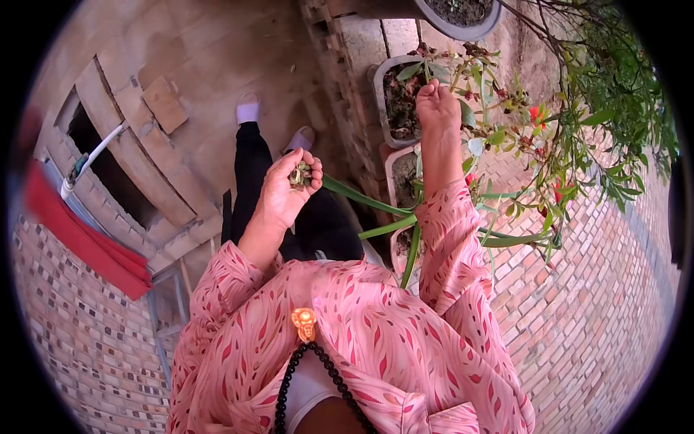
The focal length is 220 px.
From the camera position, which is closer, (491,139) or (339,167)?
(491,139)

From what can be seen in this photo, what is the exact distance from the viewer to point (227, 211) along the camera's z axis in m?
0.48

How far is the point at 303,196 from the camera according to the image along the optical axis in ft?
1.06

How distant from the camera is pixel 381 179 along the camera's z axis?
2.597ft

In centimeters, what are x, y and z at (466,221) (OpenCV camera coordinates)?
(16.1, 0.9, 27.0)

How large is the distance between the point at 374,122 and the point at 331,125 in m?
0.42

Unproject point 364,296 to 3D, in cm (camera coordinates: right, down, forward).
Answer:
(1.9, 8.9, 23.2)

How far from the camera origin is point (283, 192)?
28.2 cm

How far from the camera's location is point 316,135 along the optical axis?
1.00m

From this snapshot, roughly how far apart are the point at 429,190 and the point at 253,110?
76.1 cm

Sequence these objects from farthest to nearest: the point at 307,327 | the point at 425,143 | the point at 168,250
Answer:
the point at 168,250 > the point at 425,143 > the point at 307,327

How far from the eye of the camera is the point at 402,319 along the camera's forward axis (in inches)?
7.94

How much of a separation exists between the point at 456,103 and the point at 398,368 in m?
0.34

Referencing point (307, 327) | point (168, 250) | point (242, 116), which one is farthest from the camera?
point (168, 250)

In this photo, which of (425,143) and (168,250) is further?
(168,250)

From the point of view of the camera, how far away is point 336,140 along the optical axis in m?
1.04

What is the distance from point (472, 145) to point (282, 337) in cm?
35.0

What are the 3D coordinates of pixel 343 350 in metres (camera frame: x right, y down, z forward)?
(-0.003, 0.120, 0.170)

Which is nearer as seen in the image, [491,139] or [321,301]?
[321,301]

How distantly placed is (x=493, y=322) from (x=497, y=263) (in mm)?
992

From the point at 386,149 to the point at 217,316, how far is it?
2.033ft

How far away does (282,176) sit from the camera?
27.7cm

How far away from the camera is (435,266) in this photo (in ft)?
0.92
